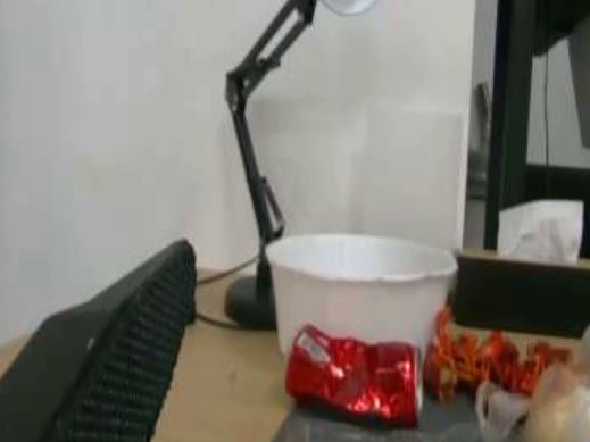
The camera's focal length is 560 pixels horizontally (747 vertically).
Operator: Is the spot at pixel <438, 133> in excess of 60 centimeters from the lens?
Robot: yes
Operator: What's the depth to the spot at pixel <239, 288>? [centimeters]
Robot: The camera is 77 centimeters from the spot at pixel <239, 288>.
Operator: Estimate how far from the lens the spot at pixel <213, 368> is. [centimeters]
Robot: About 60 centimeters.
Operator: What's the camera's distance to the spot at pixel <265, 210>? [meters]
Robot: Its depth is about 0.78 meters.
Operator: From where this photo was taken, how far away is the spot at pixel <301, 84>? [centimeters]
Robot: I'd say 89 centimeters.
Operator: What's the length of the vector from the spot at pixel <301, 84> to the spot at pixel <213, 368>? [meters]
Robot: Roughly 0.41 meters.
